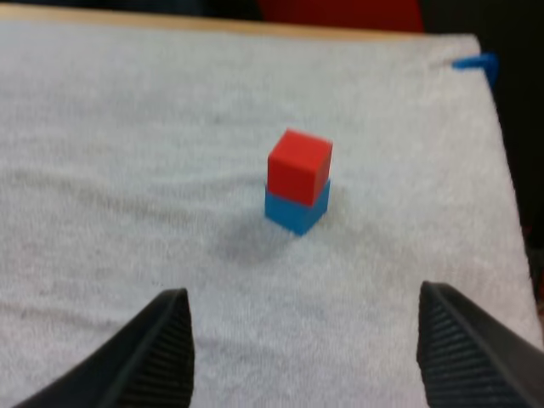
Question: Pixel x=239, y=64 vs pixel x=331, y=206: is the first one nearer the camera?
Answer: no

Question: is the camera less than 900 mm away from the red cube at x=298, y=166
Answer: yes

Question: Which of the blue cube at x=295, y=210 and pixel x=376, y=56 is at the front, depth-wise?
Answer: the blue cube at x=295, y=210

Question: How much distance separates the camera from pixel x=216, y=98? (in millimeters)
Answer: 587 mm

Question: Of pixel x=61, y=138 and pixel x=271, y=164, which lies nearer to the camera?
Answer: pixel x=271, y=164

